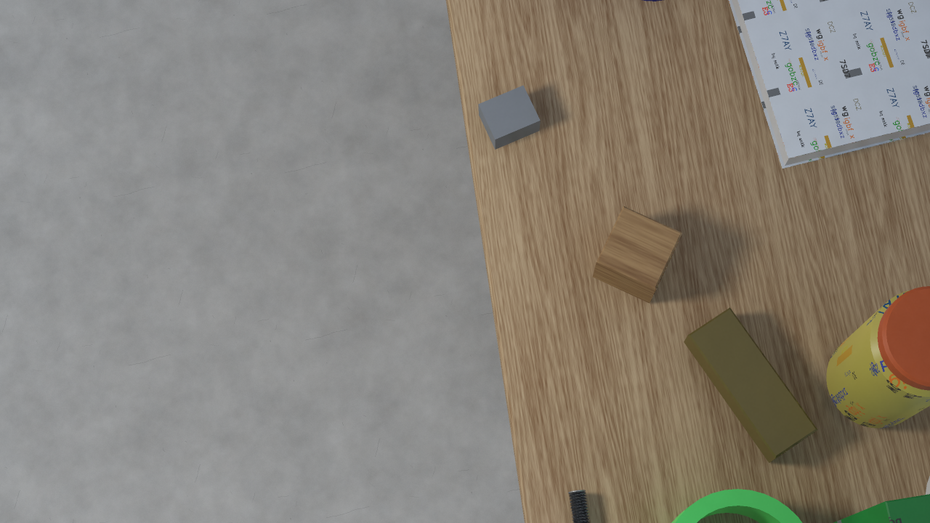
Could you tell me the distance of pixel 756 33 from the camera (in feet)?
3.533

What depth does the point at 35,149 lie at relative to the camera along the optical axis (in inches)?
79.91

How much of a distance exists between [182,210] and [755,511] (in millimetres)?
1186

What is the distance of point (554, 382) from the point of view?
40.98 inches

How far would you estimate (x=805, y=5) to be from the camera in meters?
1.081

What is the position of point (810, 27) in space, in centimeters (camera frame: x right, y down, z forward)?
(24.1, -16.4, 107.7)

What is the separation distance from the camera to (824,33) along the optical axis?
42.36 inches

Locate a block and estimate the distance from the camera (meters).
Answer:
[750, 385], 1.012 meters

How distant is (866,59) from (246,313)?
107.7 centimetres

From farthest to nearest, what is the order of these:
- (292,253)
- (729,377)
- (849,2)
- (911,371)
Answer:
(292,253)
(849,2)
(729,377)
(911,371)

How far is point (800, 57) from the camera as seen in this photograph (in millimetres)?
1072

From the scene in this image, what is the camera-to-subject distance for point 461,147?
2.020 meters

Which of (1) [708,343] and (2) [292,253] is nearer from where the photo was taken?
(1) [708,343]

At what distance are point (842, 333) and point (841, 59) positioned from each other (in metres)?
0.191

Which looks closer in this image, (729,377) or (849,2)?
(729,377)

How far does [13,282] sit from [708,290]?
3.912 feet

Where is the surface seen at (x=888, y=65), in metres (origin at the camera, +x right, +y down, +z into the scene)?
(0.294, -0.136, 1.069)

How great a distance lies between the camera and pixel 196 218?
2.002 meters
